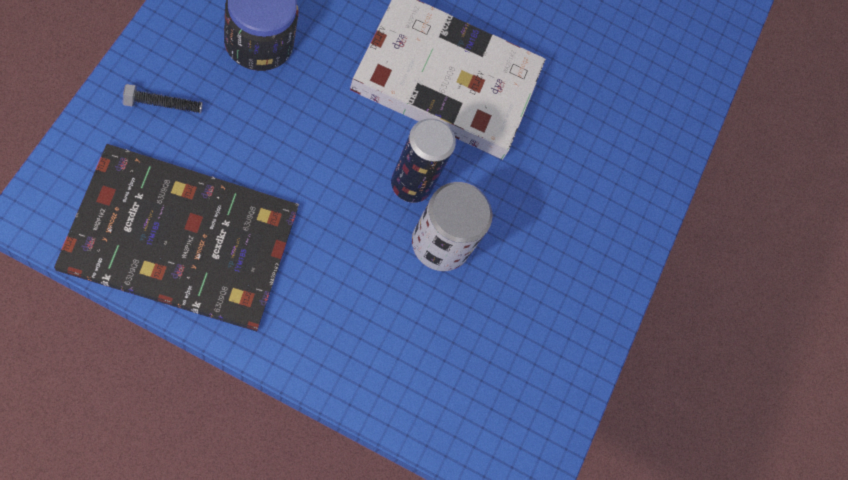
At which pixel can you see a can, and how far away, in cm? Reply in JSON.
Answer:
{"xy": [422, 160], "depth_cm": 114.2}

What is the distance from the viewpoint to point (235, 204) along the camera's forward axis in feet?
3.925

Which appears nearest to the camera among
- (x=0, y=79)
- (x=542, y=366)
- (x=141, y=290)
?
(x=141, y=290)

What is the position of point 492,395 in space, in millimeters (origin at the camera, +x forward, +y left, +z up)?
(1194, -80, -183)

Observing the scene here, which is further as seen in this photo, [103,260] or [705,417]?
[705,417]

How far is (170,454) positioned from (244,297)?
0.697 m

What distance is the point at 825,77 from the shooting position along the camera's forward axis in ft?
7.562

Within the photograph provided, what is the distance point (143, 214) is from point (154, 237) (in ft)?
0.101

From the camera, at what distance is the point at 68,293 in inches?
71.02

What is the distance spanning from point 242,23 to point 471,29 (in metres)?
0.308

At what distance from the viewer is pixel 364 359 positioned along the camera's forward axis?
1.178 m

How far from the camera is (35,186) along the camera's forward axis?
1171mm

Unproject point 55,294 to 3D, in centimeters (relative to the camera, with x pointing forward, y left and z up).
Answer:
(179.9, 65.2, -9.6)

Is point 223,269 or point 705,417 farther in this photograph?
point 705,417

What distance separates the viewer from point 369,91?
4.197 ft

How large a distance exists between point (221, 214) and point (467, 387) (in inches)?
13.85

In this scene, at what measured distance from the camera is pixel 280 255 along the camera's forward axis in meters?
1.186

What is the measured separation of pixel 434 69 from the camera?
1295mm
